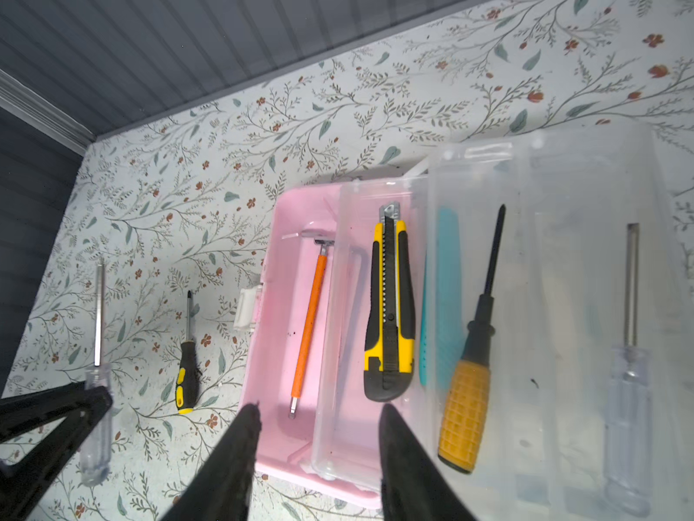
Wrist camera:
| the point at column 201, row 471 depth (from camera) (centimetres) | 6.5 |
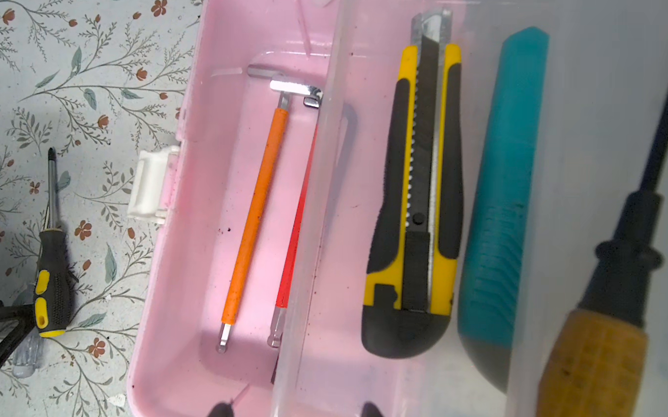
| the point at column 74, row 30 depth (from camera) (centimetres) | 30.3 |
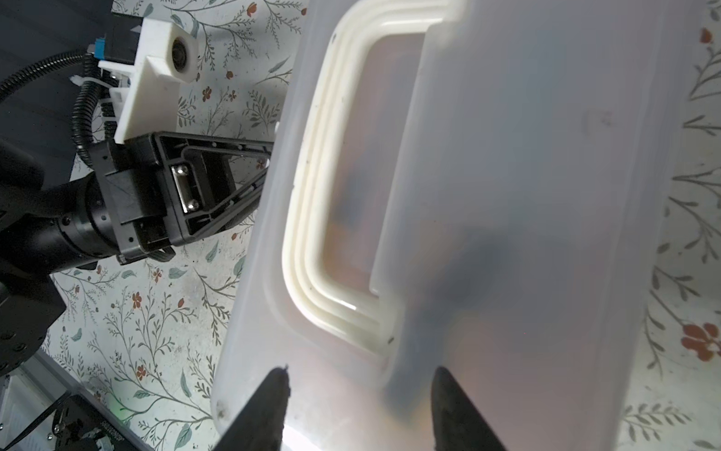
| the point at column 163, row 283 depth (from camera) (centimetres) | 36.2 |
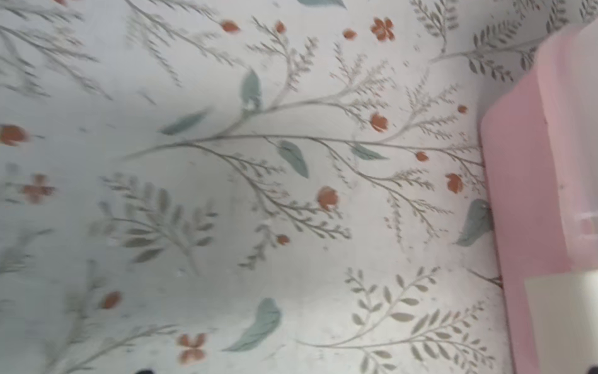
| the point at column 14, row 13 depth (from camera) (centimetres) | 22.4 |
